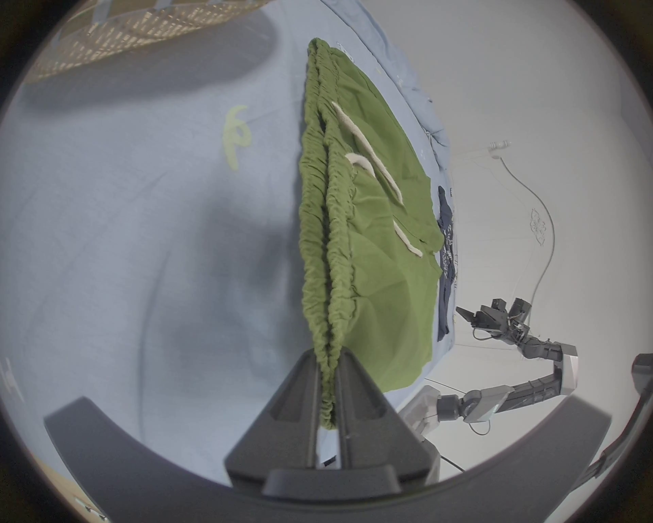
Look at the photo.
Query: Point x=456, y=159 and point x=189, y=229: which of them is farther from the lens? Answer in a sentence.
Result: Point x=456, y=159 is the more distant one.
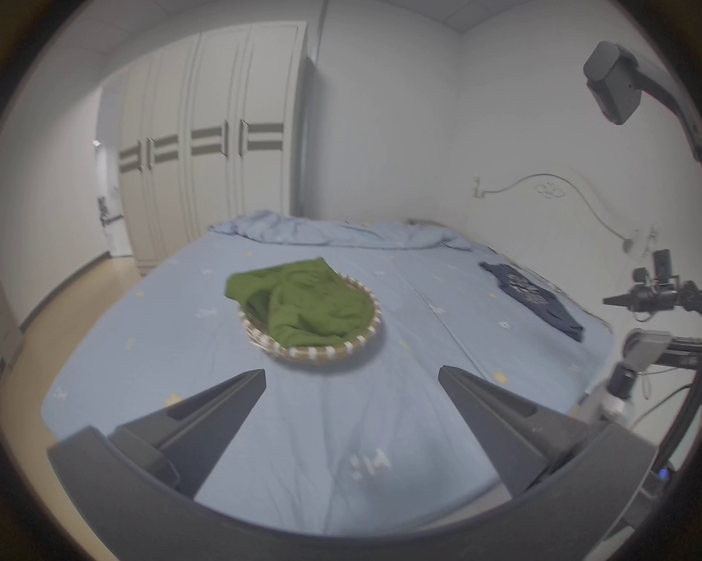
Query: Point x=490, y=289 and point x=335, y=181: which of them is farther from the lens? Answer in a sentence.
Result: Point x=335, y=181 is the more distant one.
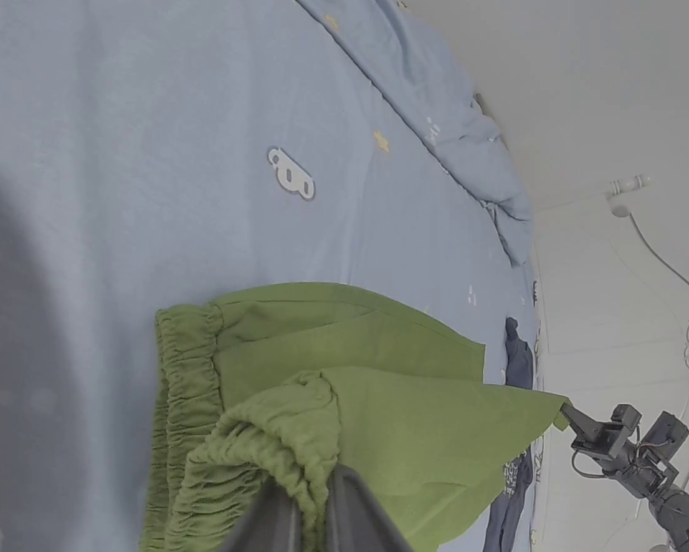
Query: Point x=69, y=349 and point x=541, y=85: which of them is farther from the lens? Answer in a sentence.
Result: Point x=541, y=85 is the more distant one.
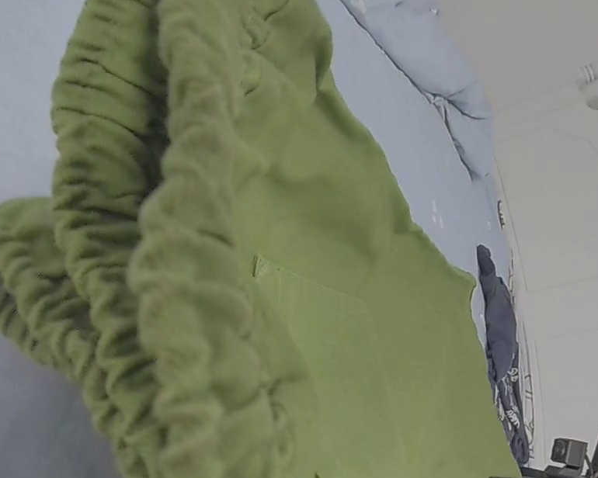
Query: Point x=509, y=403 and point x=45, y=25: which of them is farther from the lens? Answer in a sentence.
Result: Point x=509, y=403 is the more distant one.
